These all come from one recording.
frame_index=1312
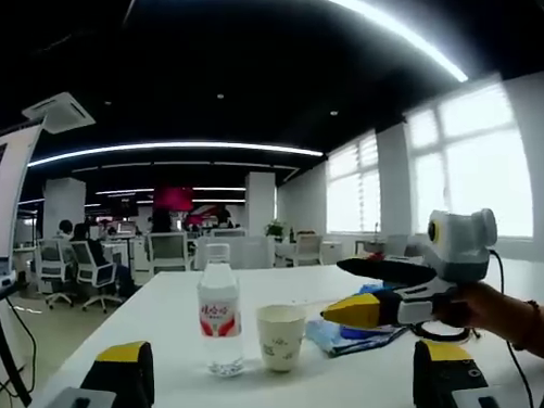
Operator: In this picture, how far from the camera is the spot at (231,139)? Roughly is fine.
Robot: Approx. 4.4 meters
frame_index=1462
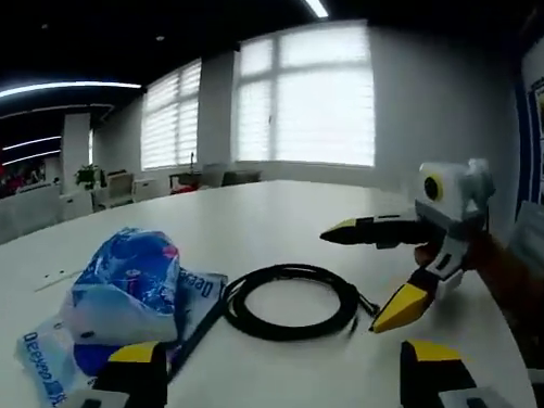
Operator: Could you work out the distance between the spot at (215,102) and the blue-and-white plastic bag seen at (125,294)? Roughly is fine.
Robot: Approx. 3.3 meters
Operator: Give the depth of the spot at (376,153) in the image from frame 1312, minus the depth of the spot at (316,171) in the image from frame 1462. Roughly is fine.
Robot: 1.2 meters
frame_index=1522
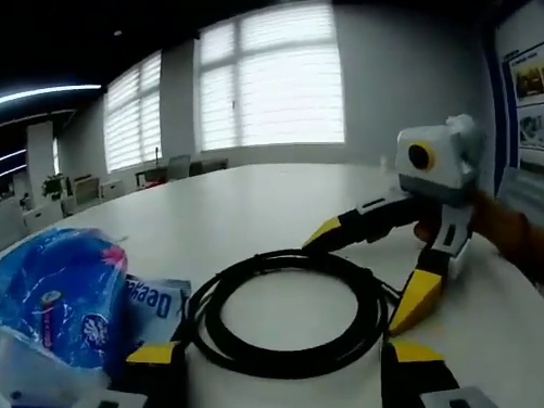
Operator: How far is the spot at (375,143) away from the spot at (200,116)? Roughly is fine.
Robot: Approx. 2.1 meters
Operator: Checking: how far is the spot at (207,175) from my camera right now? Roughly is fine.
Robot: Approx. 1.1 meters
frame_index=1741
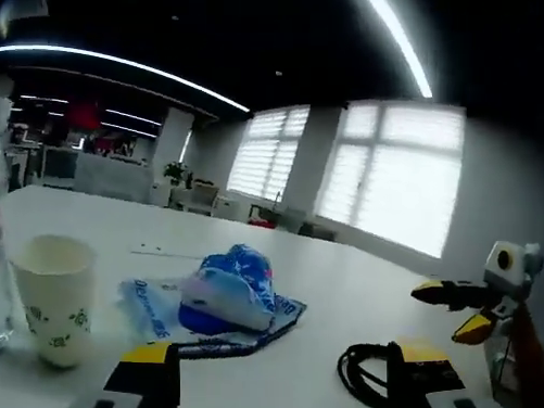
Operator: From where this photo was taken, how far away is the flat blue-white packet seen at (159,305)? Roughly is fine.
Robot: Approx. 0.2 meters
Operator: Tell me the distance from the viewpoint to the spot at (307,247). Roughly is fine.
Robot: Approx. 1.0 meters
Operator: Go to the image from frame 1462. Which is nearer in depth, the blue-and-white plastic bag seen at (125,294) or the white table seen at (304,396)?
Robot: The white table
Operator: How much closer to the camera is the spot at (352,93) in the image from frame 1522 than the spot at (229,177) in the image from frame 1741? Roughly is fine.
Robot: 2.9 meters
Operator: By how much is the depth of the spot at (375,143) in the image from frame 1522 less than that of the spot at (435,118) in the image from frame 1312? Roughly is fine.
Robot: 0.4 meters
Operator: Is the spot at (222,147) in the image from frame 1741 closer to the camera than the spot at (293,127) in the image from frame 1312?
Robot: No
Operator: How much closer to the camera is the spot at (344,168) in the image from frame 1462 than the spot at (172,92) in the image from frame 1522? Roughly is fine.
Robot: 0.5 meters
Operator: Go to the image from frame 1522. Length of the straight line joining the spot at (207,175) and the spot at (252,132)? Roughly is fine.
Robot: Approx. 1.5 meters
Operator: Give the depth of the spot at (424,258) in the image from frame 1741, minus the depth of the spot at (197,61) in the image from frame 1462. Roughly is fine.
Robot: -1.2 meters
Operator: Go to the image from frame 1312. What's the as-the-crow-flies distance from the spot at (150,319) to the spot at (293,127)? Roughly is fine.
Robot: Approx. 4.2 meters
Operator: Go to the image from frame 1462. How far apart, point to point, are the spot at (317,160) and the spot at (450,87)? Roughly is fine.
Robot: Approx. 1.7 meters
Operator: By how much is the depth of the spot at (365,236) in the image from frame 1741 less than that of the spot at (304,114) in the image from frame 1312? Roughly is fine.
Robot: 1.2 meters
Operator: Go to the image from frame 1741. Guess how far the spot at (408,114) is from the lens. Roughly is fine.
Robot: Approx. 2.4 meters
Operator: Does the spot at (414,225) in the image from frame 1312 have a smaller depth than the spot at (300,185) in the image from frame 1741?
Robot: Yes
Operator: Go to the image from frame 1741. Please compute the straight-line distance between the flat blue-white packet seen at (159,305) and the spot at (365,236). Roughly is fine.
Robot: Approx. 2.6 meters
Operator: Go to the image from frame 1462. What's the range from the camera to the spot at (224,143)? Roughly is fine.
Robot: Approx. 3.0 meters
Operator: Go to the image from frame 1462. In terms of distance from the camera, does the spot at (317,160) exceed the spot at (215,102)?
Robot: No
